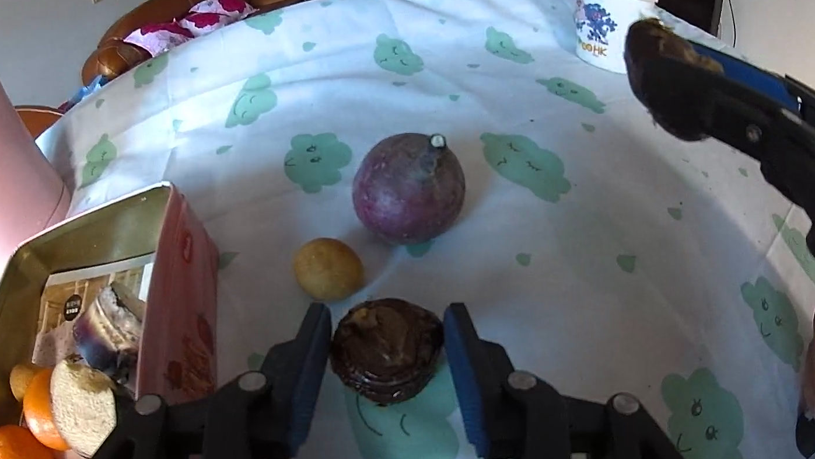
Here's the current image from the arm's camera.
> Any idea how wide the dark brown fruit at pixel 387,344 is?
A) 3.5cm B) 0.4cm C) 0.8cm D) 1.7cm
A
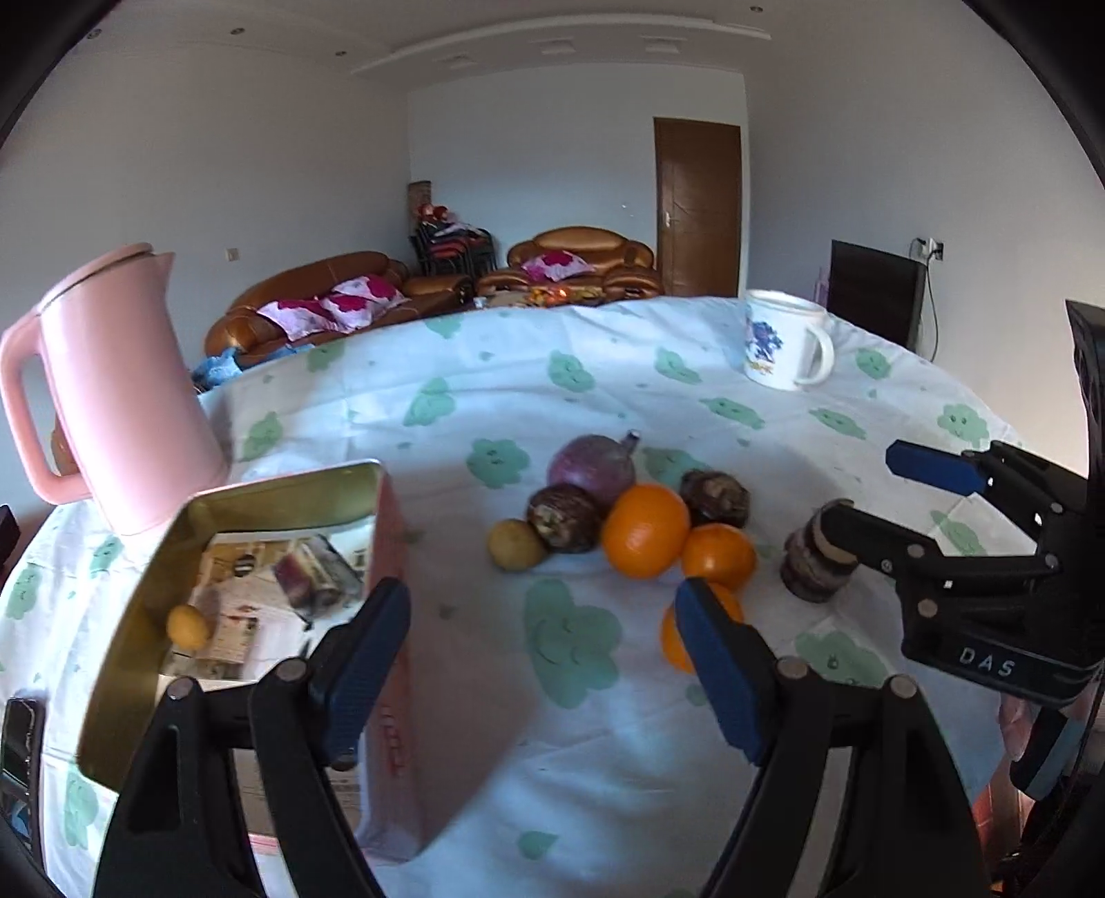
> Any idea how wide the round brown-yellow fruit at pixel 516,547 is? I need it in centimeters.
2.6cm.
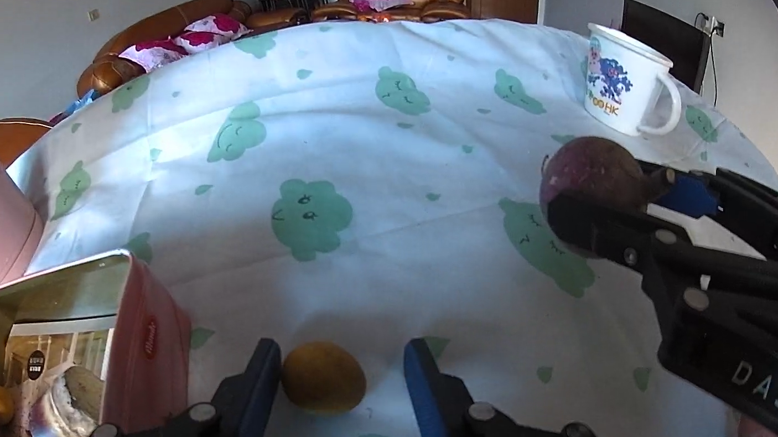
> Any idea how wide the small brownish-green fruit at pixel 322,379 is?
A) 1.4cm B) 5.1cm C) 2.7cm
C
